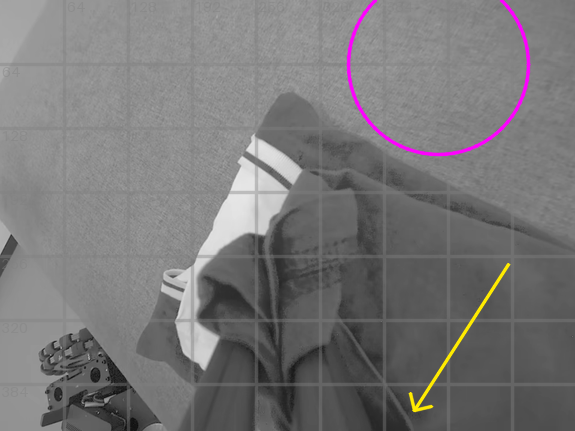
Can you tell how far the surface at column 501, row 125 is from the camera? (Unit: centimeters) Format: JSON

{"estimate_cm": 15.6}

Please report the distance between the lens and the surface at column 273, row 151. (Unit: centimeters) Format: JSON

{"estimate_cm": 15.9}

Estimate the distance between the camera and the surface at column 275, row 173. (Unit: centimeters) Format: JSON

{"estimate_cm": 15.4}

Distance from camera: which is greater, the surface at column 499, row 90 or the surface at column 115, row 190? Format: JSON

{"estimate": "surface at column 115, row 190"}

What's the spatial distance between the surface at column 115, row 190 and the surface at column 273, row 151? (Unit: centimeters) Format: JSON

{"estimate_cm": 16.5}

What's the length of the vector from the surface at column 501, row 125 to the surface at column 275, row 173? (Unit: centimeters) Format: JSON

{"estimate_cm": 11.8}

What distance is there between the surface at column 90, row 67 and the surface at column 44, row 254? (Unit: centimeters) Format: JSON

{"estimate_cm": 20.1}

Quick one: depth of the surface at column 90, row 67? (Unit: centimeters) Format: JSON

{"estimate_cm": 29.3}

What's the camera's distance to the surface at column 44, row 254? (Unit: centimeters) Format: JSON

{"estimate_cm": 28.7}

